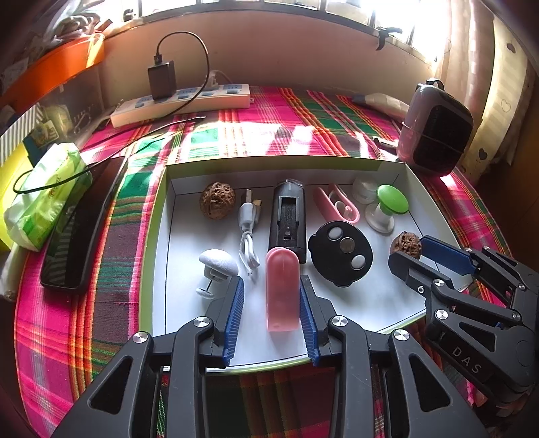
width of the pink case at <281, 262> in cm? 1.8 cm
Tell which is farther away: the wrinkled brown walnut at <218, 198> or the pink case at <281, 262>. The wrinkled brown walnut
